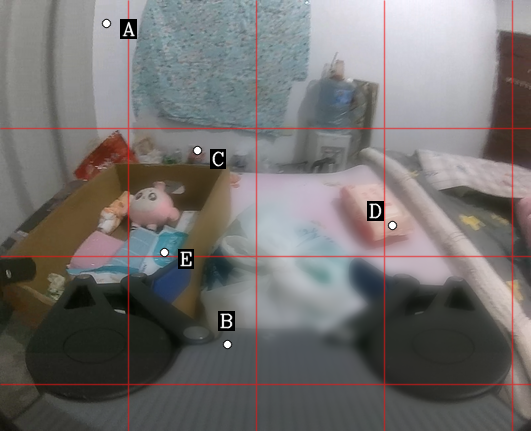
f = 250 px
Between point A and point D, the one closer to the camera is point D.
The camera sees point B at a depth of 5.2cm.
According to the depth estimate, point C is 196.0cm from the camera.
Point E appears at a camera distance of 36.5cm.
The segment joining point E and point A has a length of 164.8cm.
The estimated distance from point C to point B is 204.7cm.
